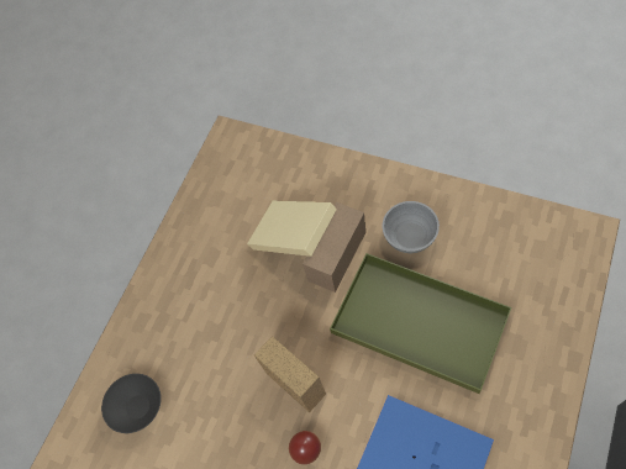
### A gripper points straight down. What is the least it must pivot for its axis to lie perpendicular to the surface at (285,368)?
0°

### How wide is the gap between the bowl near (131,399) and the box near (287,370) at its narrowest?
6 inches

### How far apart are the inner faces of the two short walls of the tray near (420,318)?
9 inches

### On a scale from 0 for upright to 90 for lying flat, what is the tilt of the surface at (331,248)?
90°

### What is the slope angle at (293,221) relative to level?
32°

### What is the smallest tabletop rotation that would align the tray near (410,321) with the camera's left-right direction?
26°

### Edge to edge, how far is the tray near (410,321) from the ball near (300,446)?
6 inches

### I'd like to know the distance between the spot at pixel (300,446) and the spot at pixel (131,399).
10 inches

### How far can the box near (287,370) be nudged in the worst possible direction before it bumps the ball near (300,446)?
1 inch

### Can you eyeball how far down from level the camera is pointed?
62°

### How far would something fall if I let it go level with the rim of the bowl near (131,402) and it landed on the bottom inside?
1 inch

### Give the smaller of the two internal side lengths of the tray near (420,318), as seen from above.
5 inches

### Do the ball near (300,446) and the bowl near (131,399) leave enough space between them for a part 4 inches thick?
yes

